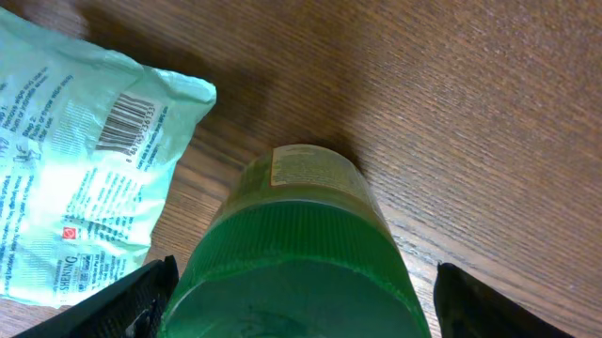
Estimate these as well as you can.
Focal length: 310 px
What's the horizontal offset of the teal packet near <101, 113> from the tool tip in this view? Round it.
7cm to the left.

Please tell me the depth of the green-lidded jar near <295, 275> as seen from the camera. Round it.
Approx. 7cm.

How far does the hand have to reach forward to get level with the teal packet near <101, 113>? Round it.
Approx. 3cm.

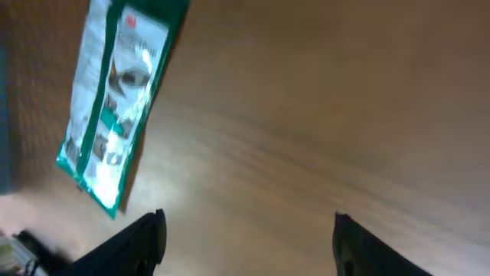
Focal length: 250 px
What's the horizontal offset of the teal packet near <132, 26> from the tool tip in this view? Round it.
12cm to the left.

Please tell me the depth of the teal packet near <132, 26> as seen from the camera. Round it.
Approx. 26cm.

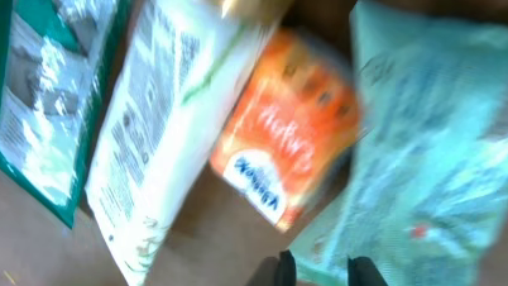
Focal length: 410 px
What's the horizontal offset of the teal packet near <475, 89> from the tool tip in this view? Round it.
5cm to the right.

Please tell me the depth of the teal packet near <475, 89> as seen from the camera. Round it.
Approx. 13cm.

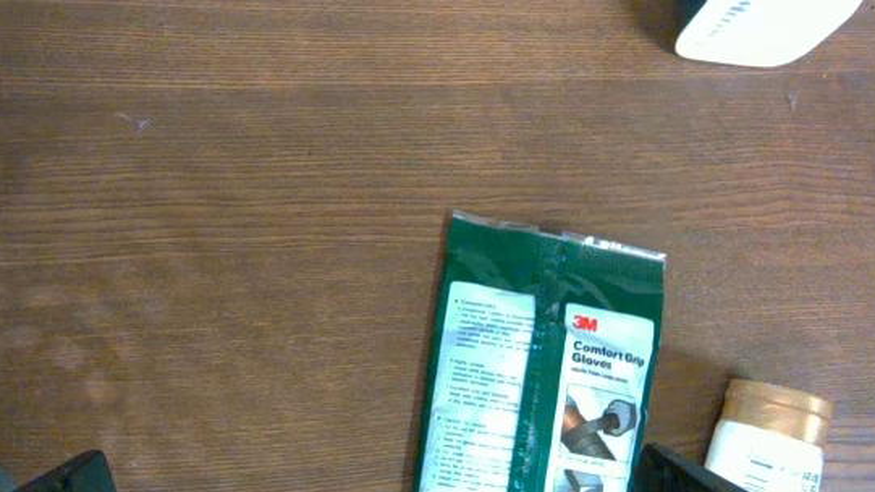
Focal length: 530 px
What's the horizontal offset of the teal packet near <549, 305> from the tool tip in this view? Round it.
10cm to the right.

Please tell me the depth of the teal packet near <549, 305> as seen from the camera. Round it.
Approx. 32cm.

